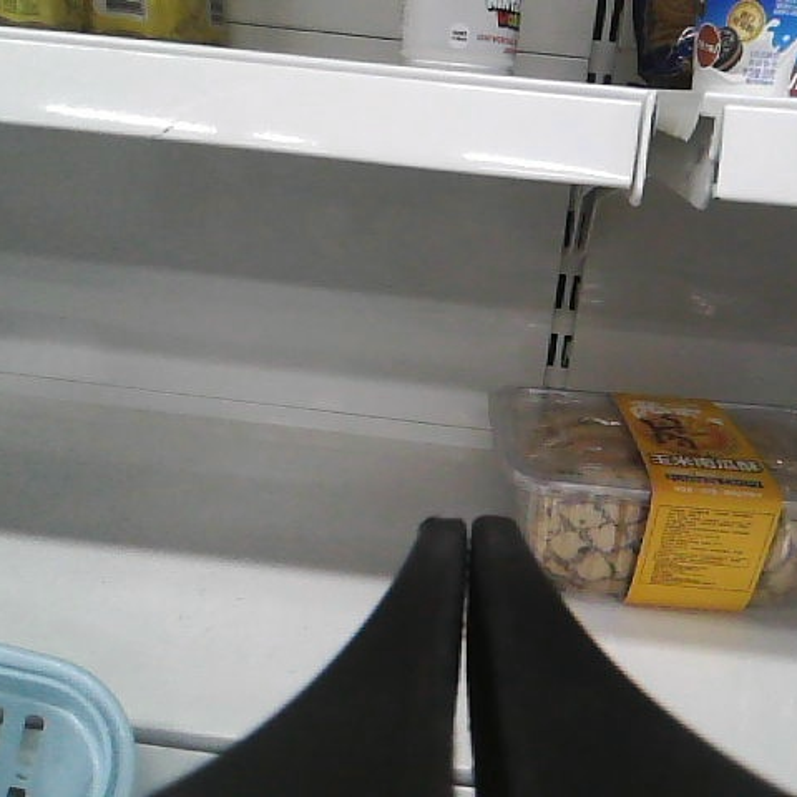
> Find the left/right offset of the basket relative to the tips of the gripper. [millimeters] Tell me briefly.
Approximately 184 mm to the left.
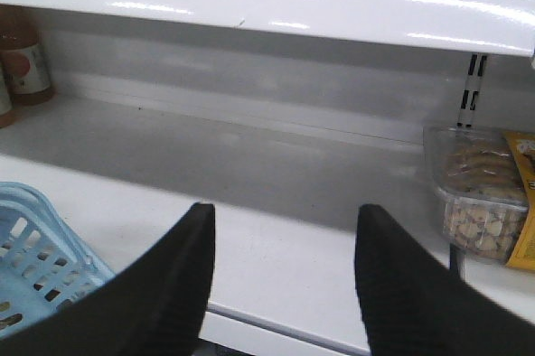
> Find the left/right offset of the basket relative to the tips of the gripper. [millimeters] Tell me briefly.
Approximately 216 mm to the left.
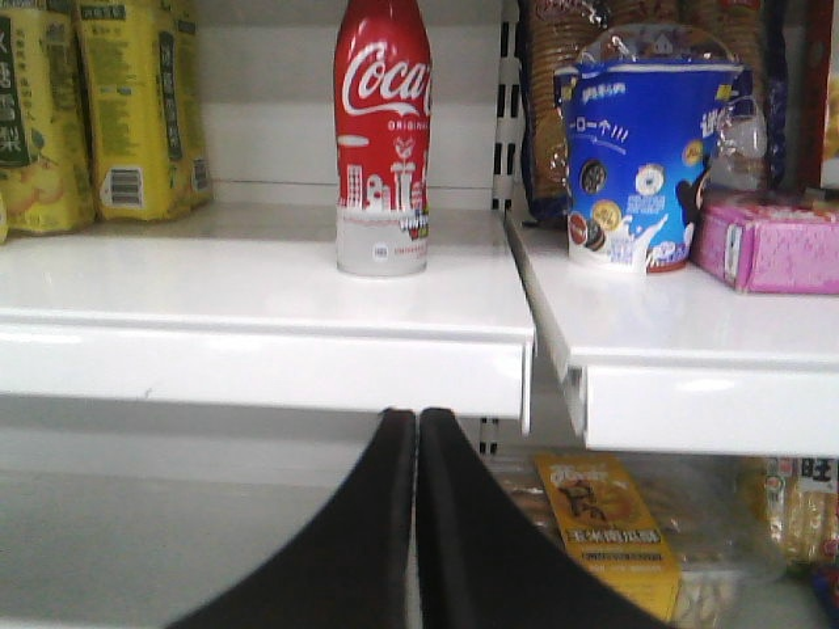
> Find the left/right offset of the yellow label located at (610,531) relative to the tips of the gripper. [millimeters] Tell me briefly.
Approximately 141 mm to the right.
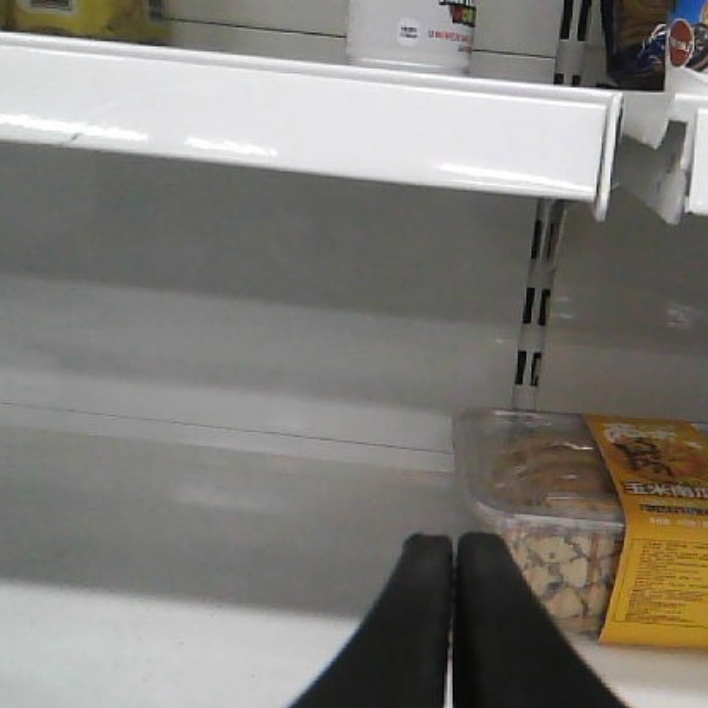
> Find the left/right offset of the yellow label located at (695,530) relative to the tips of the gripper. [millimeters] Tell me briefly.
Approximately 127 mm to the right.
